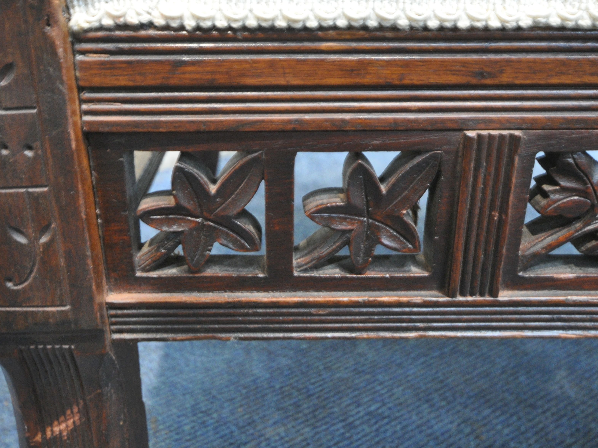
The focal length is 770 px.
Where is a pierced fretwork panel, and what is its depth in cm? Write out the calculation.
Position in the image: (366, 214)
Edges: (296, 271), (440, 153)
Apparent span = √((440 - 296)² + (271 - 153)²) = 186 px
Physical span ≈ 7.4 cm
Depth = focal length × physical span / apparent span = 770 × 7.4 / 186 = 30.6 cm
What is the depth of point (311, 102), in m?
0.282
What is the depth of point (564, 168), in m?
0.302
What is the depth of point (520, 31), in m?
0.274
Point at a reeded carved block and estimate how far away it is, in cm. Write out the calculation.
Position in the image: (482, 212)
Edges: (471, 296), (492, 132)
Apparent span = √((492 - 471)² + (296 - 132)²) = 165 px
Physical span ≈ 6.4 cm
Depth = focal length × physical span / apparent span = 770 × 6.4 / 165 = 29.9 cm
